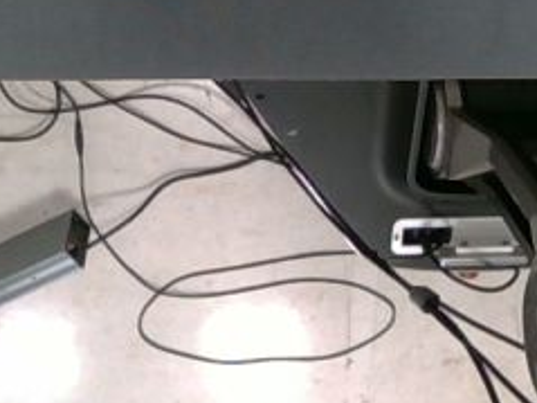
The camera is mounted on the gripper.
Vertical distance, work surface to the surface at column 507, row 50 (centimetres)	0
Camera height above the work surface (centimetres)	21
